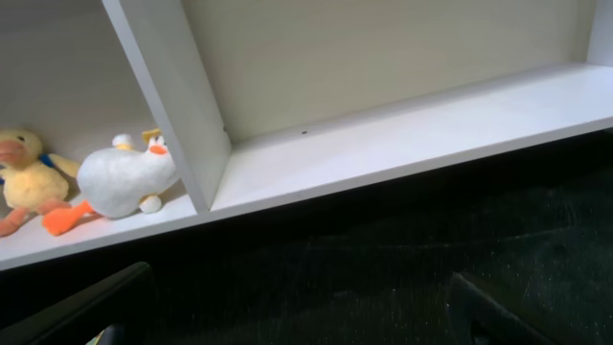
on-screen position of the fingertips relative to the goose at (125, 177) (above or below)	Below.
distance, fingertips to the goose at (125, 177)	290 mm.
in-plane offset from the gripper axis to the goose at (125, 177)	Left by 188 mm; down by 81 mm.
